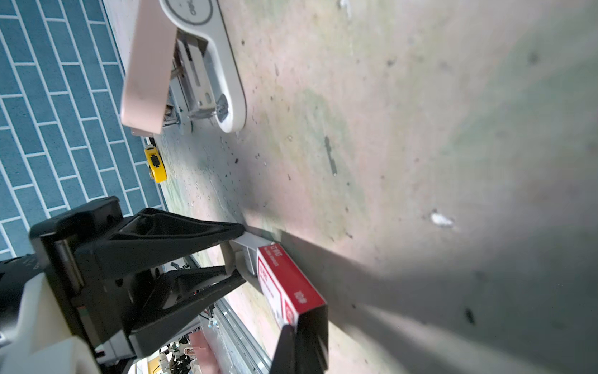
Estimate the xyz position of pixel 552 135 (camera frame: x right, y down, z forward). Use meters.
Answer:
(0.041, -0.008, 0.041)

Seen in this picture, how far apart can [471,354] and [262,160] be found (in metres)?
0.10

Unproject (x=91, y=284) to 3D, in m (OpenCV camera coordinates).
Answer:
(-0.098, 0.043, 0.110)

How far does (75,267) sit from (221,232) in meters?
0.07

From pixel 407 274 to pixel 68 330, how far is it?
5.87 inches

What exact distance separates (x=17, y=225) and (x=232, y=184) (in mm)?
725

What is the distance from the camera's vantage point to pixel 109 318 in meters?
0.11

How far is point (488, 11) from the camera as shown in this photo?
0.142 feet

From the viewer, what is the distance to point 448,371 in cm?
6.6

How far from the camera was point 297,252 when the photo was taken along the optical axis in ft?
0.39

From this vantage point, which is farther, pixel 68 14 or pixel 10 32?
pixel 68 14

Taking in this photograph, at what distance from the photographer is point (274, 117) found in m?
0.10

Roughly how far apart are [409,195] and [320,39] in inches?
1.95

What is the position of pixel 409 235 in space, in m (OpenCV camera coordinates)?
(0.030, 0.012, 0.066)

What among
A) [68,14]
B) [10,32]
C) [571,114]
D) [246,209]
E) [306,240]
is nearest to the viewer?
[571,114]

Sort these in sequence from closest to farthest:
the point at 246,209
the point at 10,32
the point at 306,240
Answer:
1. the point at 306,240
2. the point at 246,209
3. the point at 10,32

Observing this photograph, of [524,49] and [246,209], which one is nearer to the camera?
[524,49]

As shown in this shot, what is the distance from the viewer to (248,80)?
11.5cm

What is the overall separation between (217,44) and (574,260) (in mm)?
136

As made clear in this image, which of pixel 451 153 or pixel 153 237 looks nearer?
pixel 451 153

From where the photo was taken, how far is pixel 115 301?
0.392 ft

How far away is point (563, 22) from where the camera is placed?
0.04 m

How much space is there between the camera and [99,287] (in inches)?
4.38
